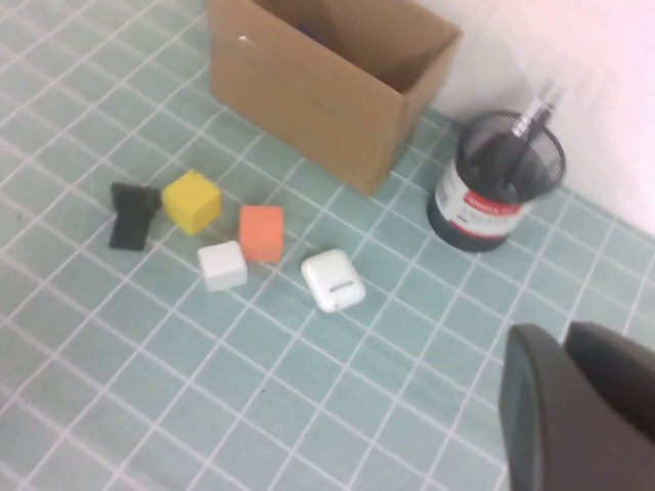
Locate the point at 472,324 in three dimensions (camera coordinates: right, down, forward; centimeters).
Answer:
(13.5, 6.3, 54.1)

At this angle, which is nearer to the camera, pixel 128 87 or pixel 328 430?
pixel 328 430

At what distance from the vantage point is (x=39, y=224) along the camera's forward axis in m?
0.527

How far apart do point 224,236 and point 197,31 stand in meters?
0.261

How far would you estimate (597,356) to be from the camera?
0.329ft

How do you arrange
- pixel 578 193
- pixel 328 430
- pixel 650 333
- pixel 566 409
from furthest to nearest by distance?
pixel 578 193 → pixel 650 333 → pixel 328 430 → pixel 566 409

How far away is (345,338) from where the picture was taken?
0.515m

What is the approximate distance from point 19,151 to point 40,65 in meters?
0.107

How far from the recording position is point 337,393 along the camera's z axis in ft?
1.604

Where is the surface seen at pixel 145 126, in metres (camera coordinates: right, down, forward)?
(-0.167, -0.122, 0.596)

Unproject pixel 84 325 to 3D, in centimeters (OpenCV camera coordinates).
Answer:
(-18.4, 5.8, 48.7)

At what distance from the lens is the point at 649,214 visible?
0.605 metres

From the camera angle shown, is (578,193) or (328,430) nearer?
(328,430)

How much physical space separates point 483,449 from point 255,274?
232 mm

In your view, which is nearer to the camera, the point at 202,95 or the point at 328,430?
the point at 328,430

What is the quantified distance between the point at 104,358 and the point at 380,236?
0.260m

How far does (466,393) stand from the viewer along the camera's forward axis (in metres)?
0.506

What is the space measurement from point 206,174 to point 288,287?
140 mm

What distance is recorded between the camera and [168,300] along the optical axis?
0.507 metres

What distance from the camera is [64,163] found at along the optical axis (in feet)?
1.843

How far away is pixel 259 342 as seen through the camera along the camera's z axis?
50.1 cm

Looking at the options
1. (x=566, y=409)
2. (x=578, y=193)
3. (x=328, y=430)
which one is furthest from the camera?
(x=578, y=193)

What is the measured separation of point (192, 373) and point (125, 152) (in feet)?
0.746
